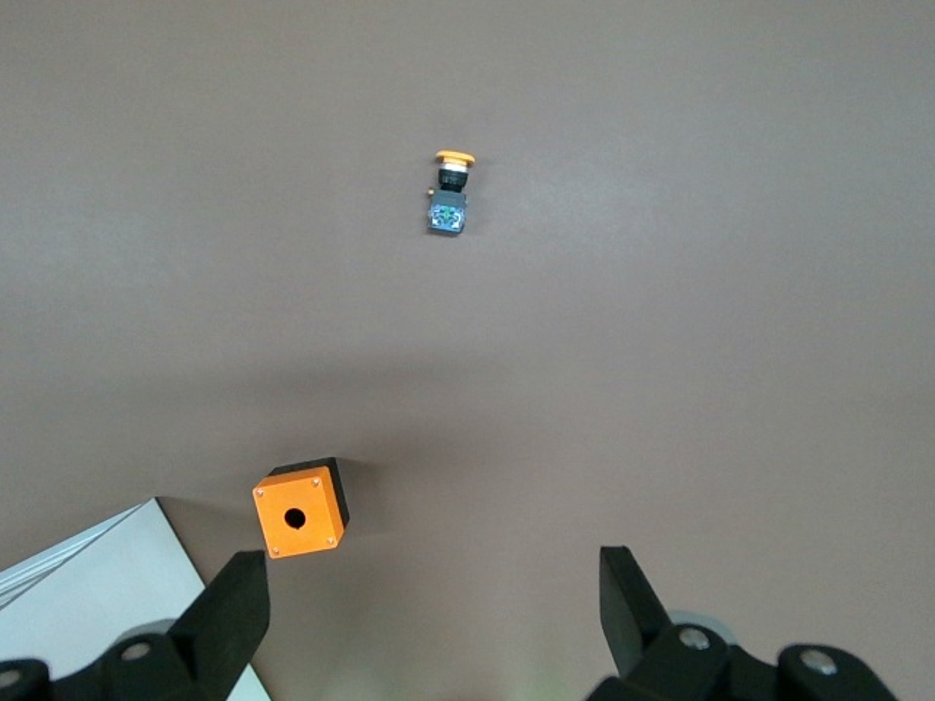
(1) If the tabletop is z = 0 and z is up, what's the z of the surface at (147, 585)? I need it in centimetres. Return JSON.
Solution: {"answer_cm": 8.3}
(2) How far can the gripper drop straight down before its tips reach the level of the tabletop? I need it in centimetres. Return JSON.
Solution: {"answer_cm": 45.0}
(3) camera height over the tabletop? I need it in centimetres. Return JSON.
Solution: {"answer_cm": 60.3}
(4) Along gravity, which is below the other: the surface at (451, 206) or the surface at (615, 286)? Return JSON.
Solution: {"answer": "surface at (615, 286)"}
